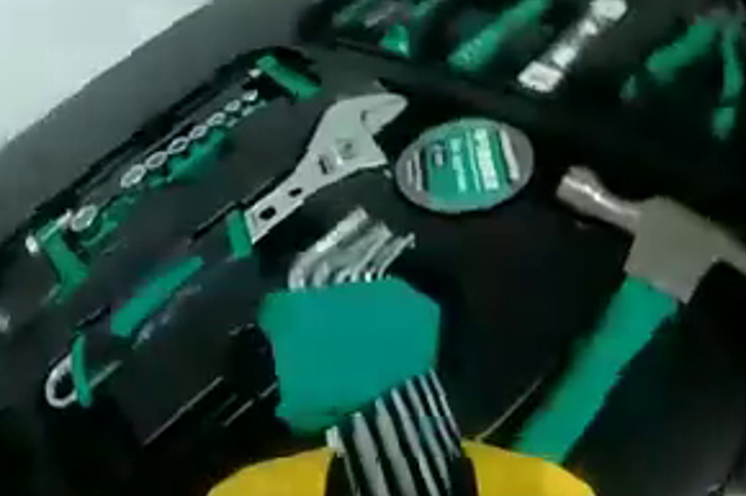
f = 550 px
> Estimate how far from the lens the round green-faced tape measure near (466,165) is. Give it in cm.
approx. 21.5 cm
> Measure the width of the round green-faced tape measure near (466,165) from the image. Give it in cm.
approx. 5.5 cm
